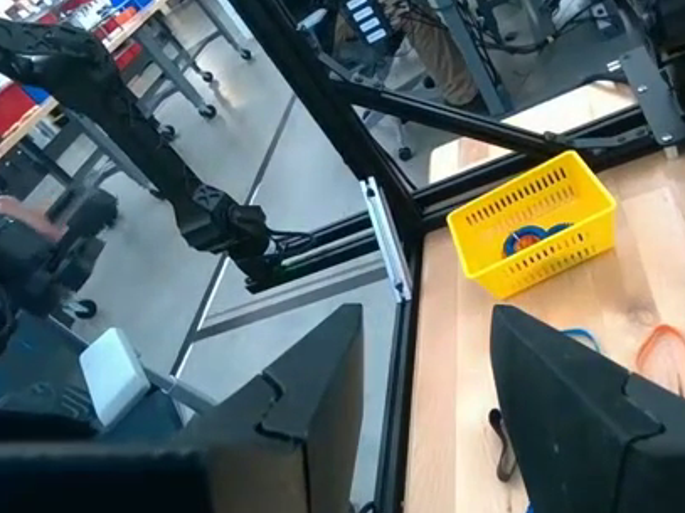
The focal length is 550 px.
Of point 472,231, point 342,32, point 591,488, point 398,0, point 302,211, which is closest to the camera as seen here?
point 591,488

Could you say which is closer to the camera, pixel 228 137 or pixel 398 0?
pixel 398 0

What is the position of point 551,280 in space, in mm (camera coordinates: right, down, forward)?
(208, 23, 530)

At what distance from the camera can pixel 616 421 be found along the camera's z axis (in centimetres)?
6.2

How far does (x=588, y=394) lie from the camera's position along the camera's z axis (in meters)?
0.068

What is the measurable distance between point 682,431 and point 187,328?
271.4cm

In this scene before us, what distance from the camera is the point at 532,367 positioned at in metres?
0.084

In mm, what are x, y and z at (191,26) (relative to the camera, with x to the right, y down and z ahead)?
(-1393, -2138, 5083)

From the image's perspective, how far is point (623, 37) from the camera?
1.982 metres

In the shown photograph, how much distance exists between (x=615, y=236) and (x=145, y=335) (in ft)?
8.781

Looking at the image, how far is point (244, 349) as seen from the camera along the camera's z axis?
2.267 metres

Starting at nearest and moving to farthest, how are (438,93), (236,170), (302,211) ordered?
1. (438,93)
2. (302,211)
3. (236,170)

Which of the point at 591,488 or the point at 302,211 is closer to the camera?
the point at 591,488

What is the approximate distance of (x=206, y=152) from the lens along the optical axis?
4368mm

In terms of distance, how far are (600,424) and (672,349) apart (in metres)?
0.422

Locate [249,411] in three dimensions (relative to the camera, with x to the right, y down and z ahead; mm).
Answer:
(-11, 18, 66)

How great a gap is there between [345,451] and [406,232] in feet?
2.018

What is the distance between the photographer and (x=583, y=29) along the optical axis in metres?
2.184

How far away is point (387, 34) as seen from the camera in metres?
1.879

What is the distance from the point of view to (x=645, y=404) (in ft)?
0.212

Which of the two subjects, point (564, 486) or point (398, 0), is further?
point (398, 0)

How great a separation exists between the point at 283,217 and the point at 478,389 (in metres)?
2.406

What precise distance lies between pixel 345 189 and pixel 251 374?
101.3cm
